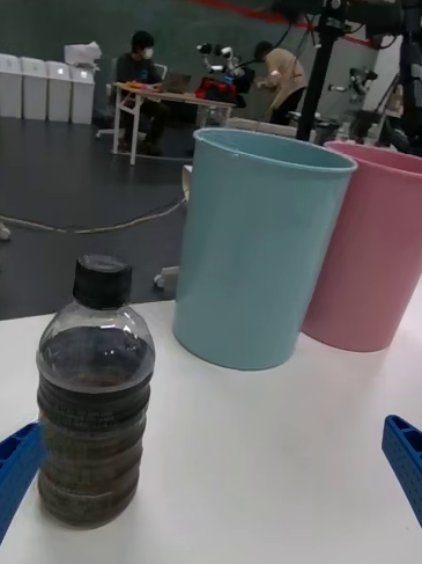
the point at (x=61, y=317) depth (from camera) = 9.9in.
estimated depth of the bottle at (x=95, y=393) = 9.6in.
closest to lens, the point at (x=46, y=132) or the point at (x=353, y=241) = The point at (x=353, y=241).
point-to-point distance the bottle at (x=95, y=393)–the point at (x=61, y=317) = 1.8in.
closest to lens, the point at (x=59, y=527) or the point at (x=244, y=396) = The point at (x=59, y=527).
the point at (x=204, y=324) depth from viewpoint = 18.7in.
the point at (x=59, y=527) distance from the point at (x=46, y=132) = 236.3in.
